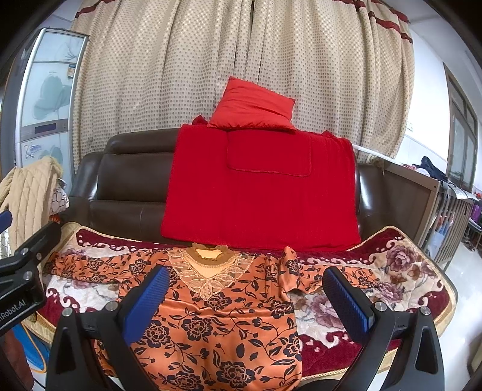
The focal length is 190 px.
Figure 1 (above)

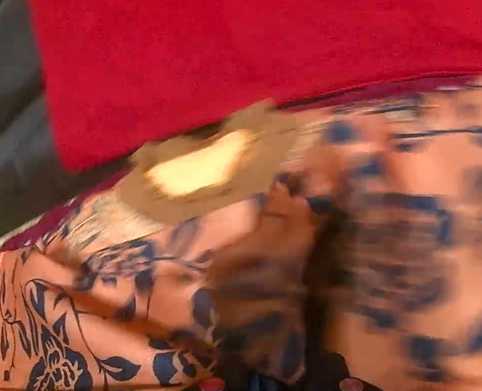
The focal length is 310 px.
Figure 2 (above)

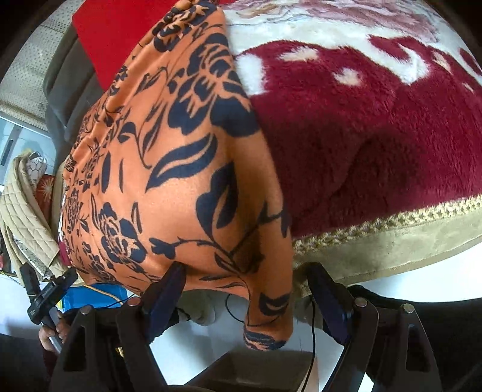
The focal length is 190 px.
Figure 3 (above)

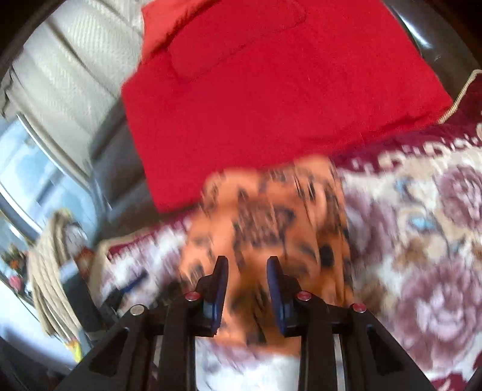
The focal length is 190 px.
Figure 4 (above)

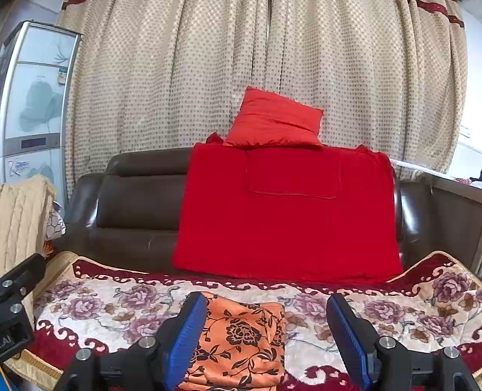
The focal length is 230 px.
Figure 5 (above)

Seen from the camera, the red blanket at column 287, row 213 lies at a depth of 87.6 centimetres.
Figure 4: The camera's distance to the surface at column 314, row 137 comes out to 33.1 centimetres.
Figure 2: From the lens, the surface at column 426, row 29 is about 20.6 centimetres away.
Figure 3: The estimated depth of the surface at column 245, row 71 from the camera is 7.8 centimetres.
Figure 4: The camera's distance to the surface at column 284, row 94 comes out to 32.1 centimetres.
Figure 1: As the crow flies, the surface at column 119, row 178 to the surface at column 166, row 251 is 49.0 centimetres.
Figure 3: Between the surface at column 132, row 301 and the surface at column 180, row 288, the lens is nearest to the surface at column 132, row 301.
